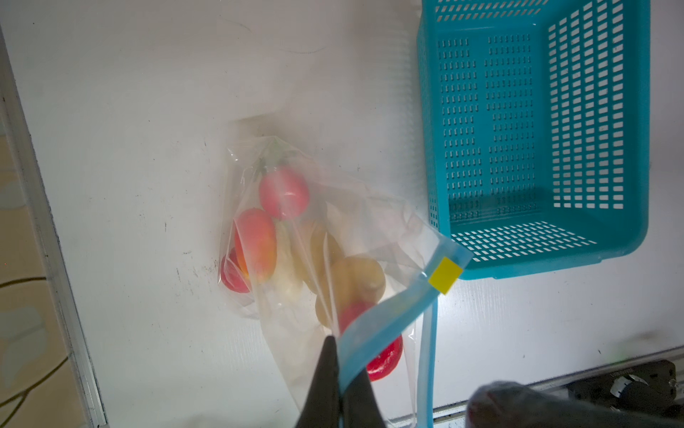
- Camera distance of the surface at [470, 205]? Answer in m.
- 0.377 m
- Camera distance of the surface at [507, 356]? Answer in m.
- 0.405 m
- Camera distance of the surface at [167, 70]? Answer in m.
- 0.330 m
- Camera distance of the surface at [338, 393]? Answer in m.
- 0.068 m
